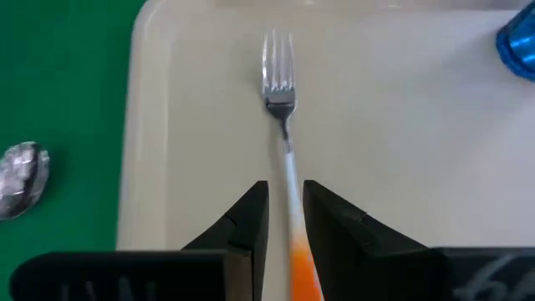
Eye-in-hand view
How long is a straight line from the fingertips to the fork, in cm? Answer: 15.1
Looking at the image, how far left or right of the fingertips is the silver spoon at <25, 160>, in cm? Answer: 15.9 to the left
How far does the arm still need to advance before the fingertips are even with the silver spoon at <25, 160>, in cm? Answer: 5.7
